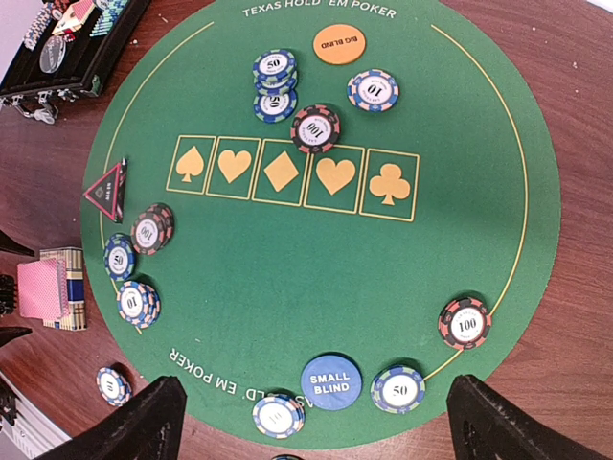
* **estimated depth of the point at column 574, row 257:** 220 millimeters
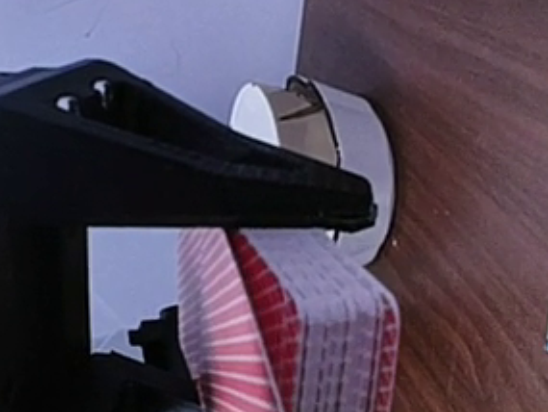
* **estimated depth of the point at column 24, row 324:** 145 millimeters
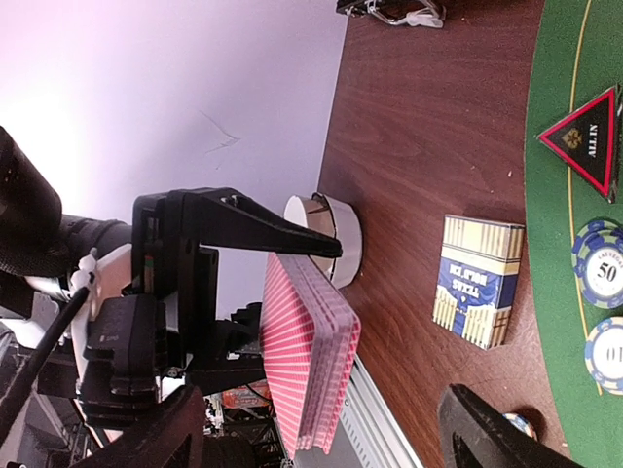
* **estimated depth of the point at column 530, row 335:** 188 millimeters
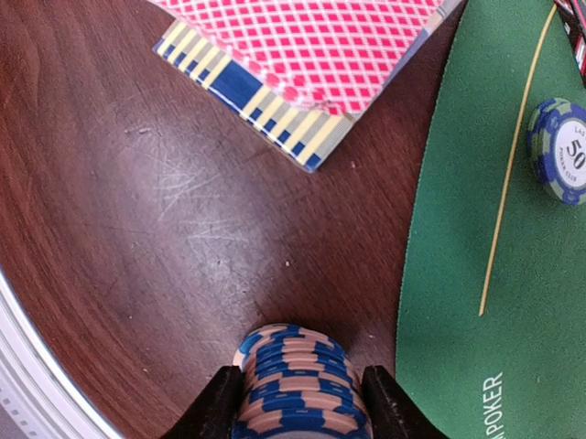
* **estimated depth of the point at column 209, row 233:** 109 millimeters
